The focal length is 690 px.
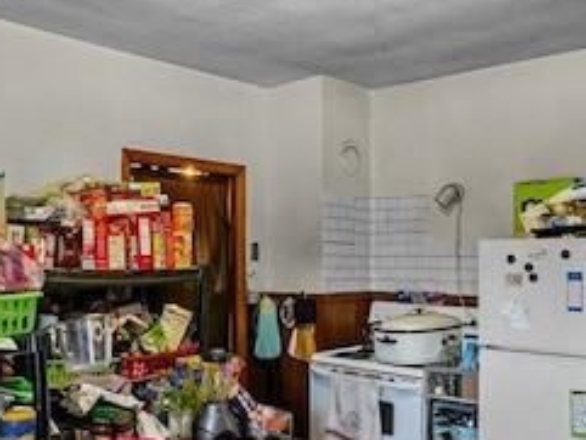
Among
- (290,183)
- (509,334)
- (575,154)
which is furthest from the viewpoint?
(290,183)

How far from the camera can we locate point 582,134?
11.3 feet

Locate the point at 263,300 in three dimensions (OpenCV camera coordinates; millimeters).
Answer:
(-161, 473, 3930)

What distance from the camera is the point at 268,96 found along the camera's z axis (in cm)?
424

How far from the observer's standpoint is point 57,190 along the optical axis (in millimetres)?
2937

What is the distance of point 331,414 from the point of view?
3615 millimetres

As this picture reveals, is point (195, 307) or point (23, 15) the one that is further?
point (195, 307)

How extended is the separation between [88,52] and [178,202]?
82 centimetres

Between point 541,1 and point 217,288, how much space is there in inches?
86.2

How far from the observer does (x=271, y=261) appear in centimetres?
407

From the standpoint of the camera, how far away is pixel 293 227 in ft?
13.2

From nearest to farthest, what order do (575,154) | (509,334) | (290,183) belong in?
(509,334)
(575,154)
(290,183)

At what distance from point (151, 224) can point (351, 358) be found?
4.42 feet

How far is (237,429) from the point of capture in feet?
8.73

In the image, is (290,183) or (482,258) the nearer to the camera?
(482,258)

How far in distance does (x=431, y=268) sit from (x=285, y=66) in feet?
4.59

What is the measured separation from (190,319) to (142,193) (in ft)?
2.27

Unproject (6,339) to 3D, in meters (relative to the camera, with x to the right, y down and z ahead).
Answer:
(-0.61, 0.26, 1.48)

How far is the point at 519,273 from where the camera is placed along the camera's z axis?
2.83 metres

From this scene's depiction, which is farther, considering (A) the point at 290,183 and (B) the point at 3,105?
(A) the point at 290,183

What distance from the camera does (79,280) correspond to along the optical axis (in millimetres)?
2805

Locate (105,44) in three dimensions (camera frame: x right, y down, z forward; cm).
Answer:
(-89, -82, 346)

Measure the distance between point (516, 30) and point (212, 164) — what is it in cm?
171
